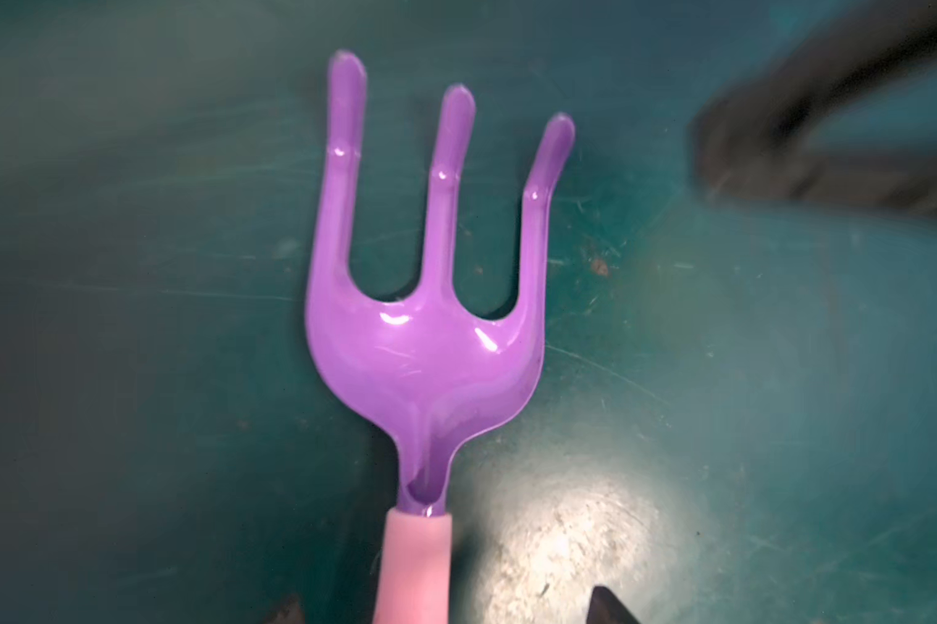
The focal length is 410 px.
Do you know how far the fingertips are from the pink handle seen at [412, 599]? The fingertips are 0.6 in from the pink handle seen at [412, 599].
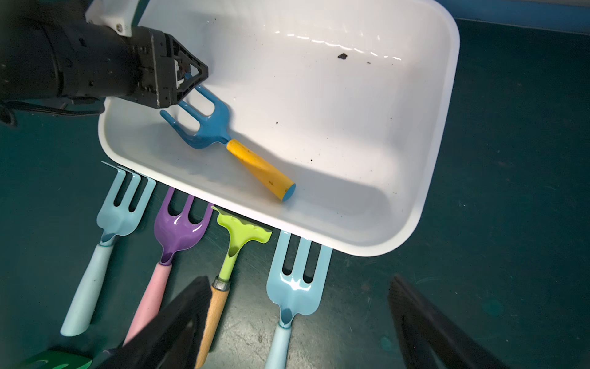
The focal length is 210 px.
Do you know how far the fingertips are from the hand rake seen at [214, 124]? The fingertips are 9.6 in from the hand rake seen at [214, 124].
